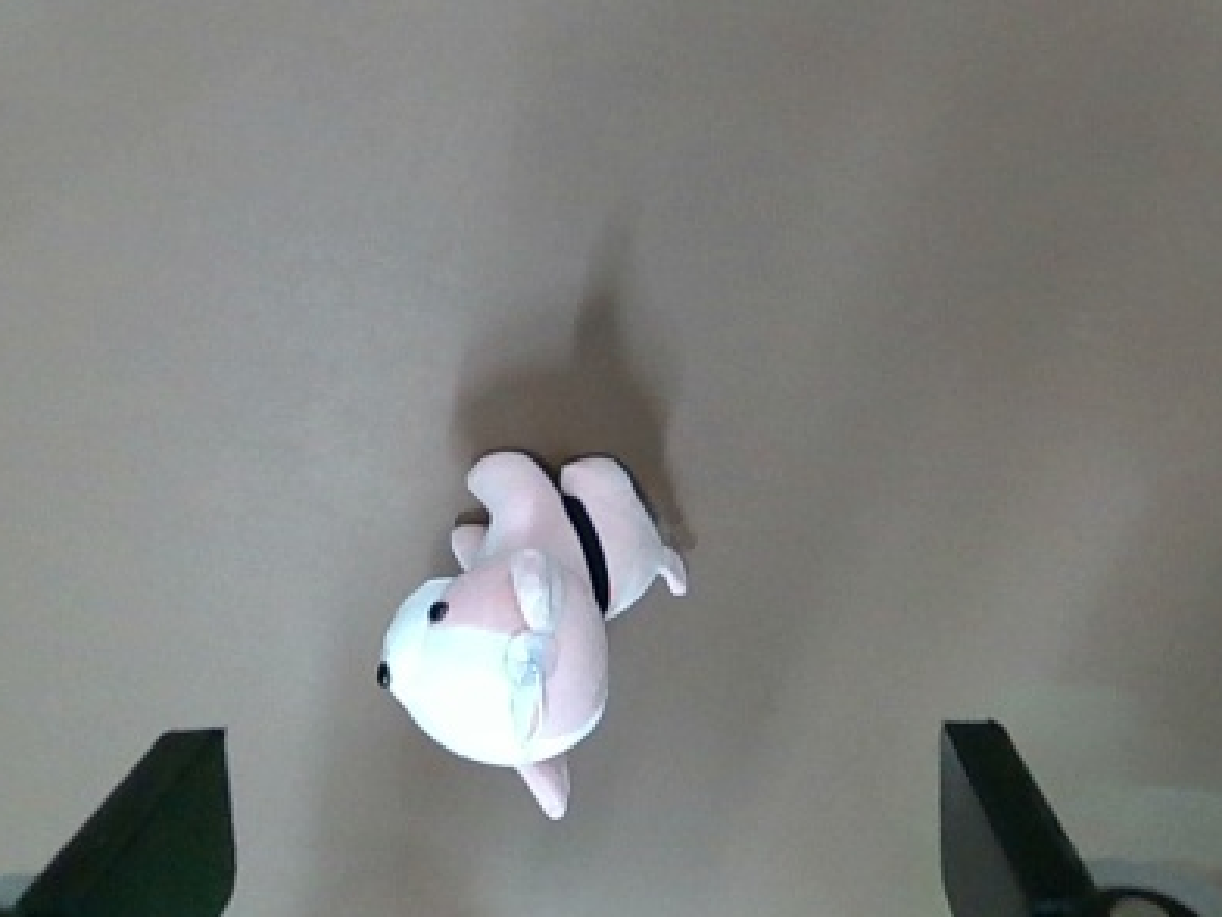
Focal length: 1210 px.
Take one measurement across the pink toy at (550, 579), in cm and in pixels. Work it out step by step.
Real span ~ 18.2 cm
Edges: (457, 752), (614, 461)
Apparent span = sqrt((614 - 457)**2 + (752 - 461)**2) = 331 px
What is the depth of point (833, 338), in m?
0.68
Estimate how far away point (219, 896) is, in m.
0.15
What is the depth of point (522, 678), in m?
0.58
